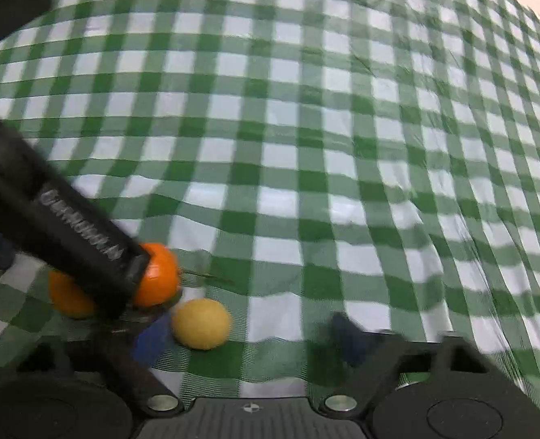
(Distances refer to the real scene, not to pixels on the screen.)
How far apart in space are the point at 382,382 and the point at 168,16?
0.42 meters

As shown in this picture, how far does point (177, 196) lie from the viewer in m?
0.24

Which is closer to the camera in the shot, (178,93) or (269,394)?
(269,394)

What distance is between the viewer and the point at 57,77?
0.946 feet

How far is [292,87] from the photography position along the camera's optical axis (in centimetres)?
32.4

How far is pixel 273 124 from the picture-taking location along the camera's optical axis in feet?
1.02

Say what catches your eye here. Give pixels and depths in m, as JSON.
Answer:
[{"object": "yellow fruit", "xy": [201, 324], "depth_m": 0.131}]

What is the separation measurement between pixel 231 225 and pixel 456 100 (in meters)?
0.34

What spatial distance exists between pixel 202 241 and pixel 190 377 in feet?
0.32

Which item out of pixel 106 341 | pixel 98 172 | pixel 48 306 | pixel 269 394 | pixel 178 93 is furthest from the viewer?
pixel 178 93

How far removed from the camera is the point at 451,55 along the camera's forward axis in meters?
0.33

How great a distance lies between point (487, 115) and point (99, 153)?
1.609 feet

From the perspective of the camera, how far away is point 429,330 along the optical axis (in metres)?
0.16

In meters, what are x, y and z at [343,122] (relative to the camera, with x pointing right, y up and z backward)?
(0.082, 0.108, -0.320)

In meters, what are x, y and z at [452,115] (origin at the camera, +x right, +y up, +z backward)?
(0.235, 0.138, -0.323)

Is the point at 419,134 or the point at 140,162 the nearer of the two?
the point at 140,162

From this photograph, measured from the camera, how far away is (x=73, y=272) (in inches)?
3.97

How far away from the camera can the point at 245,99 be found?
31.6cm
